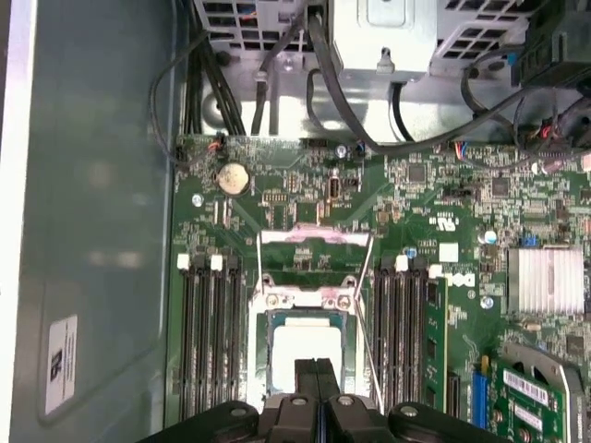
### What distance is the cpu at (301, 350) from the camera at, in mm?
230 millimetres

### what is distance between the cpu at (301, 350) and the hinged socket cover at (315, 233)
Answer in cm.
7.5 centimetres

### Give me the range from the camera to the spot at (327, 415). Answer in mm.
109 millimetres

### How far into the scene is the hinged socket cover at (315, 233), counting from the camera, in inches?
9.5 inches

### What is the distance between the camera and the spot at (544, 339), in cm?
24.4 centimetres

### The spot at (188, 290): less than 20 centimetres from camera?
Nope

